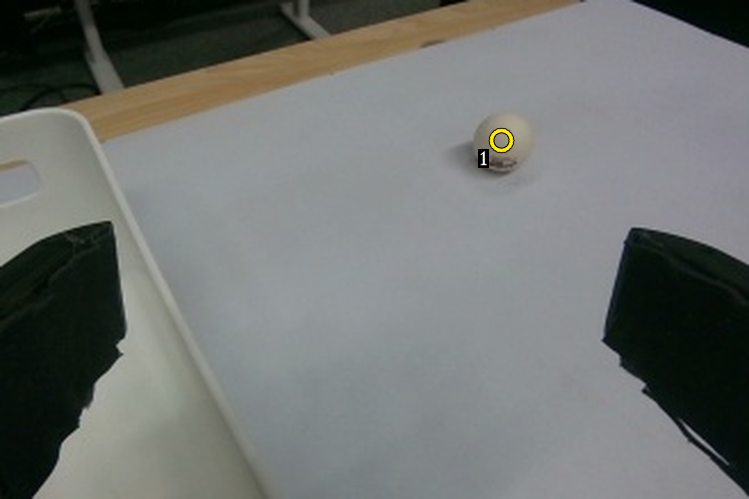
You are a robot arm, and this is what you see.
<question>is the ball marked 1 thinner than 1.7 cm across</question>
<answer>Nope</answer>
